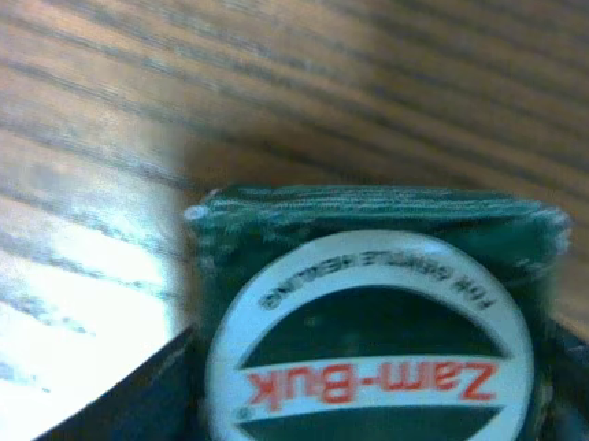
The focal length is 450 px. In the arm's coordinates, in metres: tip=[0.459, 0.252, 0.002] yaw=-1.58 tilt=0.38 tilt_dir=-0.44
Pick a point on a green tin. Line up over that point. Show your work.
Green tin: at (373, 318)
Going straight down, the gripper lands at: (354, 355)
Error right in the image ≈ 0.000 m
Error up in the image ≈ 0.017 m
Image right, in the arm's axes = (cos(yaw), sin(yaw)) = (cos(-1.58), sin(-1.58)) = (-0.009, -1.000)
Image up, in the arm's axes = (-sin(yaw), cos(yaw)) = (1.000, -0.009)
Move = error right × image right + error up × image up = 0.000 × (-0.009, -1.000) + 0.017 × (1.000, -0.009) = (0.017, 0.000) m
Goal = tip + move = (0.459, 0.252) + (0.017, 0.000) = (0.476, 0.252) m
Length of the move = √(0.017² + 0.000²) = 0.017 m
Lined up before moving (within 0.02 m)? 0.017 < 0.02, so yes
